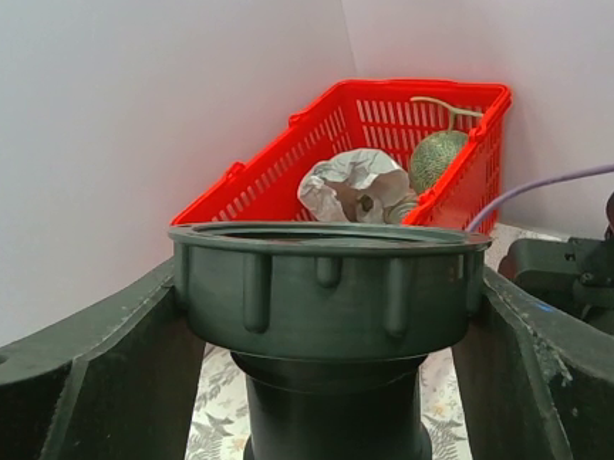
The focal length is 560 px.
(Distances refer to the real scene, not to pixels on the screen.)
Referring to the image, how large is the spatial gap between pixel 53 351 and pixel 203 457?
2.350 feet

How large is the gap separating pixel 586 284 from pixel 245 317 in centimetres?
35.5

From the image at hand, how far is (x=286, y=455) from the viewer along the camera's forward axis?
11.8 cm

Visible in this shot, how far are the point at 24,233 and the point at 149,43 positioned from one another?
0.278 m

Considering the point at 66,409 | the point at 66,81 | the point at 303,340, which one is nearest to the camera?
the point at 66,409

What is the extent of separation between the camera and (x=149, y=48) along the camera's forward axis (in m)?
0.713

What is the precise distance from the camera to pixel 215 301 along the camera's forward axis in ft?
0.329

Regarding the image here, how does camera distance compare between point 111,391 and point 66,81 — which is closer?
point 111,391

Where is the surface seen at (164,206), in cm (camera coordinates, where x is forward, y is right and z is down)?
(78.3, -19.7, -3.4)

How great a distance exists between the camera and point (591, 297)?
38.6cm

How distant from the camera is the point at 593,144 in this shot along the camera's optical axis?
0.787 m

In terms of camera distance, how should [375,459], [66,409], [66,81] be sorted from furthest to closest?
[66,81] > [375,459] > [66,409]

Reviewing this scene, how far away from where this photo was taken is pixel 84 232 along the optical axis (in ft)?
2.334

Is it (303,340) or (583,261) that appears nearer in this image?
(303,340)

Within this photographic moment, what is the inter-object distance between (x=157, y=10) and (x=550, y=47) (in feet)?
1.747

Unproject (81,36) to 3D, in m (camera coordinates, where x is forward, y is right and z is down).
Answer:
(0.649, -0.264, -0.228)

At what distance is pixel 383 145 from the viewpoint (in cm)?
100.4

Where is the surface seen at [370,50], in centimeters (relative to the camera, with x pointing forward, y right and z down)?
(95.3, 11.1, -31.5)

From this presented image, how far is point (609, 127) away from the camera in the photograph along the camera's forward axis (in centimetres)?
75.4

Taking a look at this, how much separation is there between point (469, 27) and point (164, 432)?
0.817 m

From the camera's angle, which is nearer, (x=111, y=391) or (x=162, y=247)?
(x=111, y=391)

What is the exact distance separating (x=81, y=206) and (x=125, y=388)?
66.1 cm

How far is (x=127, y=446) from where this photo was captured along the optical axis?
93 millimetres
